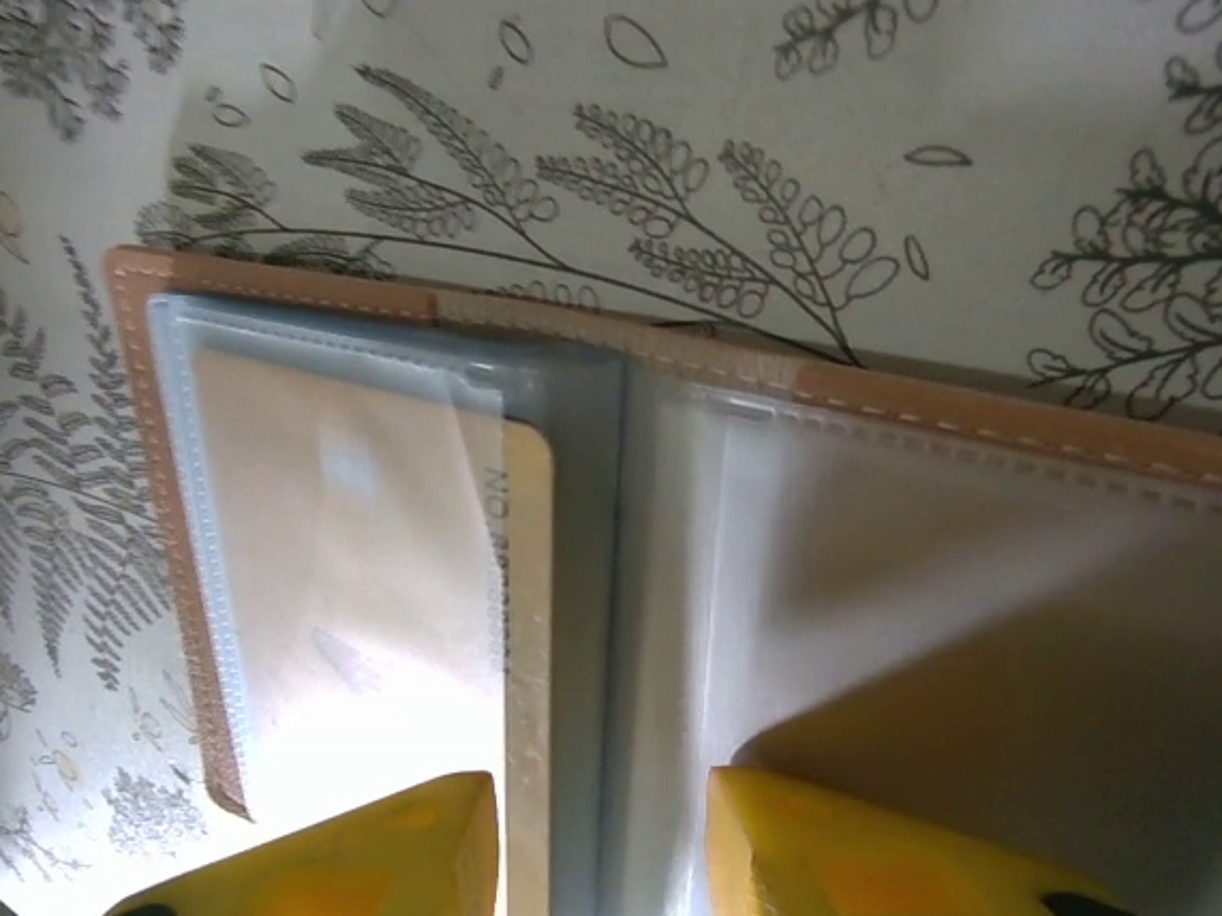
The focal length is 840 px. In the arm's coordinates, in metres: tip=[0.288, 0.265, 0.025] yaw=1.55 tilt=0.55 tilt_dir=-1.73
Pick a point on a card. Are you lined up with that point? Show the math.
Card: at (525, 623)
Spot straight below the gripper: (645, 758)
Offset right in the picture ≈ -0.009 m
Offset up in the picture ≈ 0.022 m
Picture right, in the arm's axes = (cos(yaw), sin(yaw)) = (cos(1.55), sin(1.55)) = (0.021, 1.000)
Picture up, in the arm's axes = (-sin(yaw), cos(yaw)) = (-1.000, 0.021)
Move = offset right · picture right + offset up · picture up = -0.009 · (0.021, 1.000) + 0.022 · (-1.000, 0.021) = (-0.022, -0.009) m
New position = tip + move = (0.288, 0.265) + (-0.022, -0.009) = (0.266, 0.256) m
Length of the move = √((-0.022)² + (-0.009)²) = 0.024 m
Lined up (within 0.02 m)? 0.024 ≥ 0.02, so no
